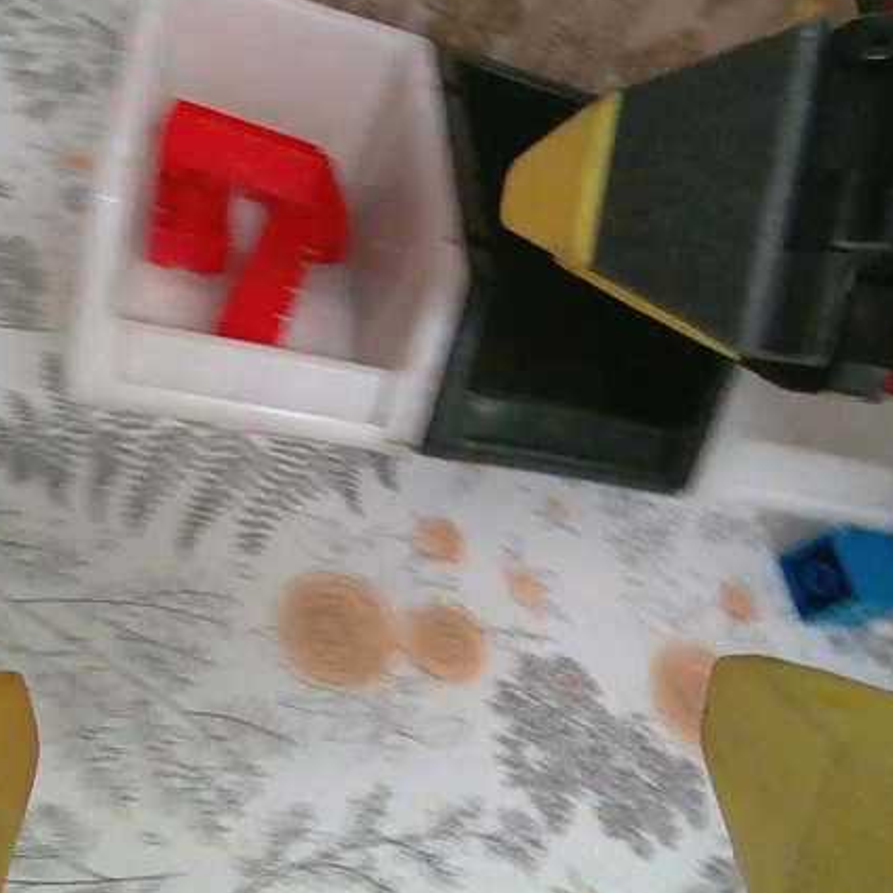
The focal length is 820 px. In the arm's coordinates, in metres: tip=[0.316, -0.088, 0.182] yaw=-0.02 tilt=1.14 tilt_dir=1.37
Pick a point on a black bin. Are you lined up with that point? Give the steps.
Black bin: at (576, 424)
Spot straight below the gripper: (144, 889)
Offset right in the picture ≈ 0.130 m
Offset up in the picture ≈ 0.153 m
Picture right, in the arm's axes = (cos(yaw), sin(yaw)) = (cos(-0.02), sin(-0.02)) = (1.000, -0.020)
Picture up, in the arm's axes = (-sin(yaw), cos(yaw)) = (0.020, 1.000)
Move = offset right · picture right + offset up · picture up = 0.130 · (1.000, -0.020) + 0.153 · (0.020, 1.000) = (0.133, 0.150) m
Target = tip + move = (0.316, -0.088) + (0.133, 0.150) = (0.449, 0.062) m
Distance to move = √(0.133² + 0.150²) = 0.200 m
Lined up (within 0.02 m)? 0.200 ≥ 0.02, so no
